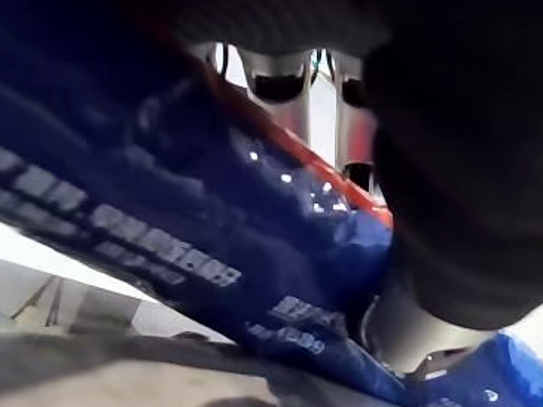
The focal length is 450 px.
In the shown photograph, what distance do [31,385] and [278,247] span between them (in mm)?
49

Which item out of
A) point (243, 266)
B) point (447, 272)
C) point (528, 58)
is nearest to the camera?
point (528, 58)

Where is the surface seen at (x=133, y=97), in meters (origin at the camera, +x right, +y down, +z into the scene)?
(-0.021, -0.017, 0.077)

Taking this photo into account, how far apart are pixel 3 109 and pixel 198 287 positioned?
1.80 inches

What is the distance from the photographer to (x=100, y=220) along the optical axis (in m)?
0.086

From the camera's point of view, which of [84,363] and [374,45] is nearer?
[374,45]

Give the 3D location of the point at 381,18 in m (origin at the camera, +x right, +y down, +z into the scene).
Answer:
(0.014, -0.023, 0.058)

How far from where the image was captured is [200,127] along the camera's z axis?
8.4 centimetres

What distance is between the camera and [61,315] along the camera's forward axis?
0.351ft

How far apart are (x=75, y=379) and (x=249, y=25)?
6.7 cm

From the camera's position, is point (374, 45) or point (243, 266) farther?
point (243, 266)

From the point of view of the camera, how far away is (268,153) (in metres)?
0.092

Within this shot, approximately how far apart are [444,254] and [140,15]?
61mm

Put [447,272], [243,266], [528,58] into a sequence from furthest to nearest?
[243,266] > [447,272] > [528,58]

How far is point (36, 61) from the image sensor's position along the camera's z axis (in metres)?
0.072

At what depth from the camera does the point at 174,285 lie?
0.096m

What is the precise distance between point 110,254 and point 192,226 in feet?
0.053

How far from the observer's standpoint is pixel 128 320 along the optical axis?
0.116m

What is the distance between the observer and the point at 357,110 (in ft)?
0.441

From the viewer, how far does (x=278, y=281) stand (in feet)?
0.324

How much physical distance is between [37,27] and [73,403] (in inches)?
2.30

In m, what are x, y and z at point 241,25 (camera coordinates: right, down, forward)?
(-0.004, -0.027, 0.072)
